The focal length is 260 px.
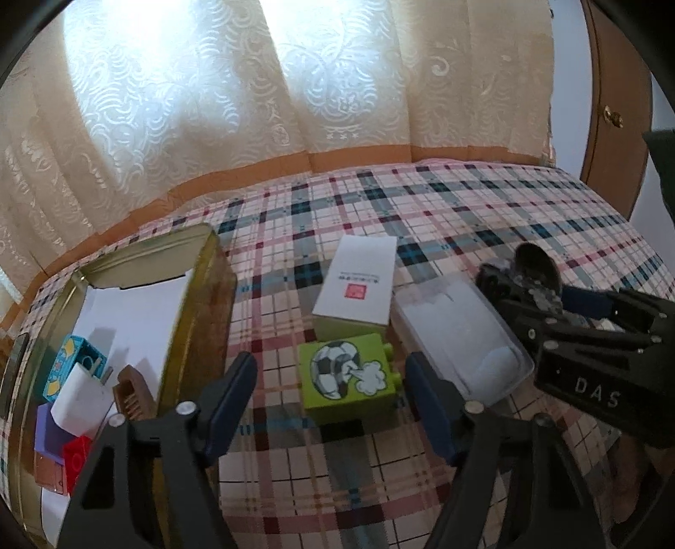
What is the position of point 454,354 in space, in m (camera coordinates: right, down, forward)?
(0.058, 0.038, 0.114)

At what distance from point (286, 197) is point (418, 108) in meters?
0.223

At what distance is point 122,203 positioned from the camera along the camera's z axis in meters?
0.275

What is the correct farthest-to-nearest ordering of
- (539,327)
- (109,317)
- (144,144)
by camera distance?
1. (144,144)
2. (109,317)
3. (539,327)

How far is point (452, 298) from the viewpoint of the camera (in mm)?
138

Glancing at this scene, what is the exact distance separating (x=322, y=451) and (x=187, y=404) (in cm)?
7.2

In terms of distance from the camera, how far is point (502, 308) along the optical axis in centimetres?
12.6

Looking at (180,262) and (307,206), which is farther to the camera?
(307,206)

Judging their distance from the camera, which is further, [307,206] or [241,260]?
[307,206]

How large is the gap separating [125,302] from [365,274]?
220mm

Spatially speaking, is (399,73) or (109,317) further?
(399,73)

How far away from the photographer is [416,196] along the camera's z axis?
272 millimetres

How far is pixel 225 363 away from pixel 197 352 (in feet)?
0.121

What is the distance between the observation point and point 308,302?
17.6 cm

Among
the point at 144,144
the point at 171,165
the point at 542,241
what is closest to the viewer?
the point at 542,241

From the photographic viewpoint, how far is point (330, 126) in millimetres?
297

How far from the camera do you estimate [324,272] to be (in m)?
0.197

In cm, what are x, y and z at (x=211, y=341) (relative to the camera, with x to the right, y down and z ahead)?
(-7.3, 3.8, 13.4)

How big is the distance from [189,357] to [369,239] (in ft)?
0.442

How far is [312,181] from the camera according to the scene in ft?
1.052

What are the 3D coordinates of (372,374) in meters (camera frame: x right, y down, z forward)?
(0.015, 0.042, 0.103)

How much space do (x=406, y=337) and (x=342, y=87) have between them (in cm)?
29.2

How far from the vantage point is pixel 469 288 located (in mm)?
141
